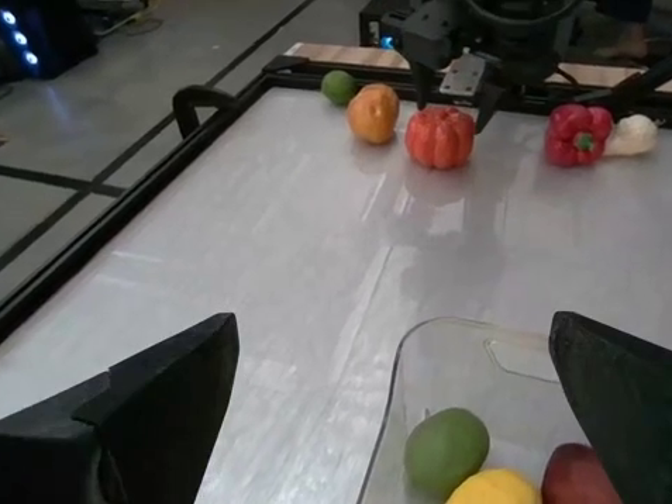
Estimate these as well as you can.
the surface at 376,313 depth (from camera) (inches) = 15.8
nearer the camera, the surface at 282,45 or the surface at 619,407 = surface at 619,407
the surface at 416,354 z-depth (inches) = 10.1
